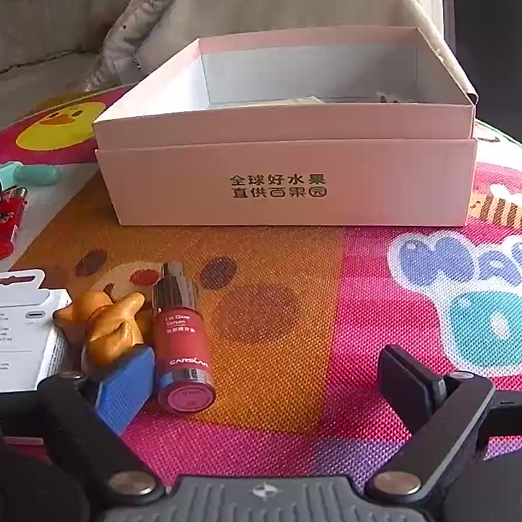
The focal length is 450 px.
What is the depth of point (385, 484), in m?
0.054
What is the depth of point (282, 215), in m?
0.235
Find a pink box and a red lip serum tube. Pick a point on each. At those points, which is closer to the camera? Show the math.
Pink box: pixel (196, 147), depth: about 21.9 cm
Red lip serum tube: pixel (183, 361), depth: about 14.1 cm
Depths: 14.1 < 21.9
Closer: red lip serum tube
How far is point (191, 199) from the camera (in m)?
0.239
